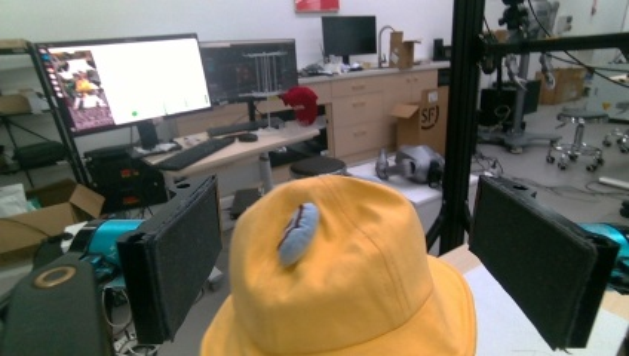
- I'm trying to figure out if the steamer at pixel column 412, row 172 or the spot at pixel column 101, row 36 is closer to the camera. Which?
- I'd need a view that shows the steamer, and this one doesn't.
